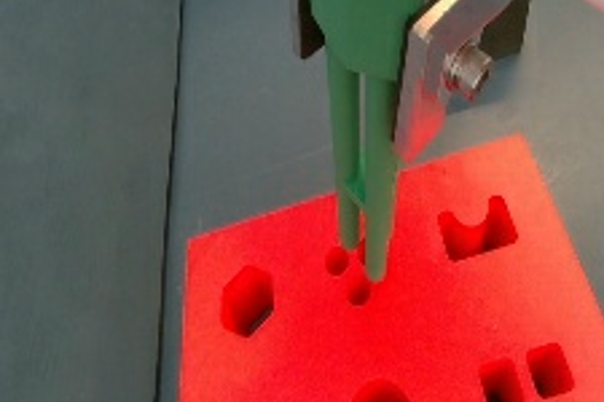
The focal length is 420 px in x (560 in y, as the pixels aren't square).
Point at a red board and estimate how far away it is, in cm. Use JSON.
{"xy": [484, 328], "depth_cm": 22.4}
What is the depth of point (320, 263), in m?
0.258
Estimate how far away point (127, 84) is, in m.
0.385
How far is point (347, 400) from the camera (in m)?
0.219
